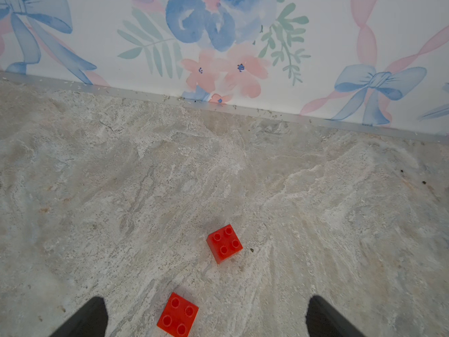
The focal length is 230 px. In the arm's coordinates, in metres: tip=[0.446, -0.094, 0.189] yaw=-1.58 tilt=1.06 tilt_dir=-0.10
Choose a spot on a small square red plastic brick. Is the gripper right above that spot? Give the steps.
Small square red plastic brick: pixel (179, 313)
Going straight down, the gripper lands at: (185, 322)
Offset right in the image: about -0.005 m
Offset up in the image: about 0.008 m
Image right, in the arm's axes = (cos(yaw), sin(yaw)) = (cos(-1.58), sin(-1.58)) = (-0.009, -1.000)
Image up, in the arm's axes = (-sin(yaw), cos(yaw)) = (1.000, -0.009)
Move = offset right * image right + offset up * image up = -0.005 * (-0.009, -1.000) + 0.008 * (1.000, -0.009) = (0.008, 0.005) m
Goal = tip + move = (0.446, -0.094) + (0.008, 0.005) = (0.454, -0.089) m
Length of the move = sqrt(0.008^2 + 0.005^2) = 0.009 m
Lined up (within 0.02 m)? 0.009 < 0.02, so yes
